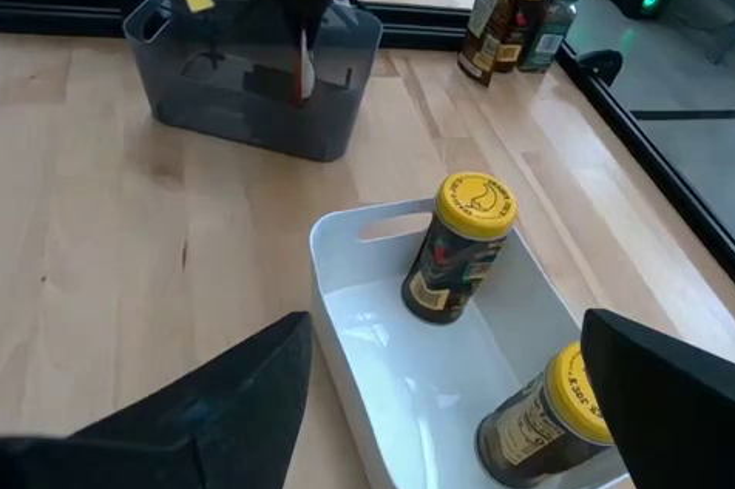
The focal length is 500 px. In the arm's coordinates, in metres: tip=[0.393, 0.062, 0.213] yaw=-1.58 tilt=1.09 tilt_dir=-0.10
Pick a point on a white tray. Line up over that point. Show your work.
White tray: at (423, 375)
Spot straight below the gripper: below the picture
Gap right in the picture ≈ 0.049 m
Gap up in the picture ≈ 0.102 m
Picture right, in the arm's axes = (cos(yaw), sin(yaw)) = (cos(-1.58), sin(-1.58)) = (-0.009, -1.000)
Picture up, in the arm's axes = (-sin(yaw), cos(yaw)) = (1.000, -0.009)
Move = gap right · picture right + gap up · picture up = 0.049 · (-0.009, -1.000) + 0.102 · (1.000, -0.009) = (0.102, -0.050) m
New position = tip + move = (0.393, 0.062) + (0.102, -0.050) = (0.495, 0.012) m
Distance to move = √(0.102² + (-0.050)²) = 0.114 m
Lined up to begin with (within 0.02 m)? 0.114 ≥ 0.02, so no
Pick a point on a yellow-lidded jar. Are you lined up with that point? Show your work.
Yellow-lidded jar: at (544, 432)
Spot straight below the gripper: below the picture
Gap right in the picture ≈ 0.091 m
Gap up in the picture ≈ 0.038 m
Picture right, in the arm's axes = (cos(yaw), sin(yaw)) = (cos(-1.58), sin(-1.58)) = (-0.009, -1.000)
Picture up, in the arm's axes = (-sin(yaw), cos(yaw)) = (1.000, -0.009)
Move = gap right · picture right + gap up · picture up = 0.091 · (-0.009, -1.000) + 0.038 · (1.000, -0.009) = (0.037, -0.091) m
New position = tip + move = (0.393, 0.062) + (0.037, -0.091) = (0.430, -0.029) m
Distance to move = √(0.037² + (-0.091)²) = 0.098 m
Lined up (within 0.02 m)? 0.098 ≥ 0.02, so no
